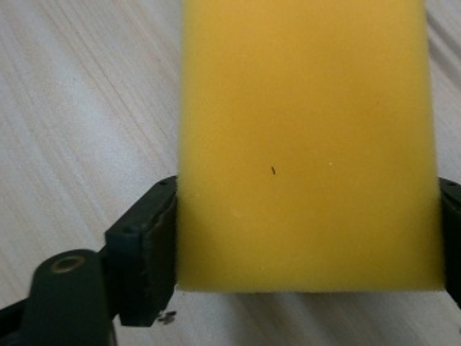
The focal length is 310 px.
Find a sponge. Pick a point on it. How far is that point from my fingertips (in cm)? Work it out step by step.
Where the fingertips would meet: pixel (300, 196), depth: about 11.2 cm
Sponge: pixel (309, 196), depth: about 8.0 cm
Forward = object depth - fingertip depth = 8.0 - 11.2 = -3.2 cm
Right of the fingertips: about 0.0 cm
Down from the fingertips: about -0.2 cm
Distance = sqrt(forward^2 + right^2 + down^2) = sqrt((-3.2)^2 + 0.0^2 + (-0.2)^2) = 3.2 cm
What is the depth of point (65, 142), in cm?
12.0
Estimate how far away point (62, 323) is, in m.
0.048
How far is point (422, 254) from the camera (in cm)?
7.9
